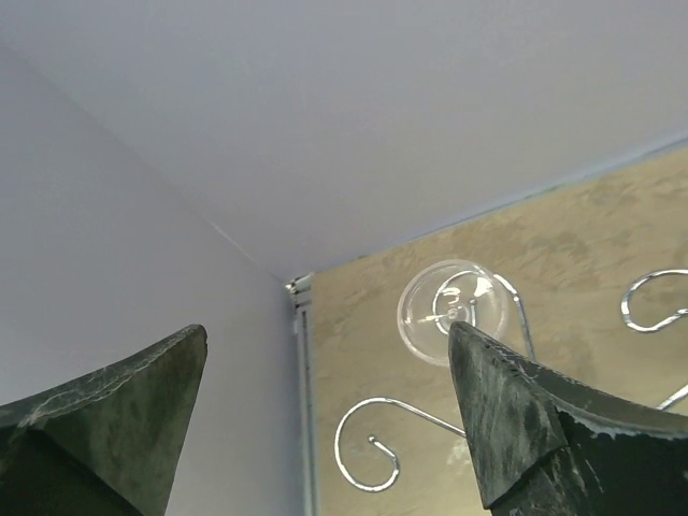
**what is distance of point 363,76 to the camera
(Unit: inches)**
About 19.7 inches

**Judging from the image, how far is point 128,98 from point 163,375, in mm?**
About 481 millimetres

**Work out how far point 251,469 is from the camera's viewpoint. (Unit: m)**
About 0.550 metres

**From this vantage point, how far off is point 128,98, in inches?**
About 19.1 inches

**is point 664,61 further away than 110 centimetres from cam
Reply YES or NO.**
NO

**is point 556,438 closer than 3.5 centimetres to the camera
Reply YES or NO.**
NO

